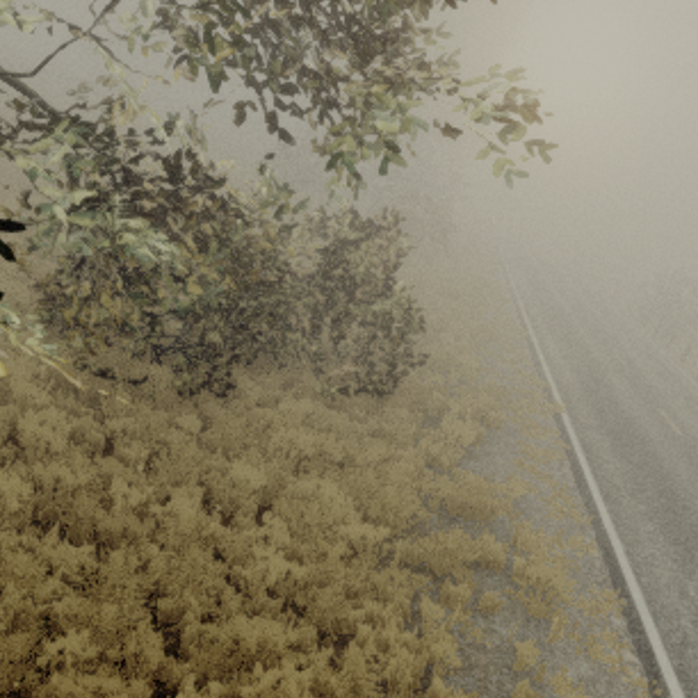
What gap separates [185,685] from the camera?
258 inches

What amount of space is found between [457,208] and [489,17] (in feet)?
104

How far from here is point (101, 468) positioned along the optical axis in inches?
346

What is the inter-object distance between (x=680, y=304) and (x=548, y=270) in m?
11.8

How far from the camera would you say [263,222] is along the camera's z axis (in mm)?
10199

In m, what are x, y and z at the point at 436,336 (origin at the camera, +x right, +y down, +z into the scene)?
(2.52, -0.33, 20.46)

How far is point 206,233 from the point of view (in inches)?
423

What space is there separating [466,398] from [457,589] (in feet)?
23.5

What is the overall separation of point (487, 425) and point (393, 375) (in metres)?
2.64

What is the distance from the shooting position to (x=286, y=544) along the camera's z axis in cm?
846

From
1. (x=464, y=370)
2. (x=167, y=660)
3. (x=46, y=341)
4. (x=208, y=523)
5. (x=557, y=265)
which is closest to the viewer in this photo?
(x=167, y=660)

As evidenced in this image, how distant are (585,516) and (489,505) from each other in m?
2.45

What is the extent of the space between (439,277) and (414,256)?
3.90 m

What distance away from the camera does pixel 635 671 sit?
8998 mm

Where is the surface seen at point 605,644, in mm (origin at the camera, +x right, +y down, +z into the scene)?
(3387, 3882, 9400)

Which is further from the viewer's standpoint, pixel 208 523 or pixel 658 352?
pixel 658 352

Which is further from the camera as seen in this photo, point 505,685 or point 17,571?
point 505,685

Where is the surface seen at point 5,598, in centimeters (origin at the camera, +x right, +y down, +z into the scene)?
(-305, 224, 662)

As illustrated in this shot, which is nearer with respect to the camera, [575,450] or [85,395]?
[85,395]

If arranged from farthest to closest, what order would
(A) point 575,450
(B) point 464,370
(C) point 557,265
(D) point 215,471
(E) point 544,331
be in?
(C) point 557,265, (E) point 544,331, (B) point 464,370, (A) point 575,450, (D) point 215,471

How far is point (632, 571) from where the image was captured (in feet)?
37.0

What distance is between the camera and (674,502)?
14.6 m
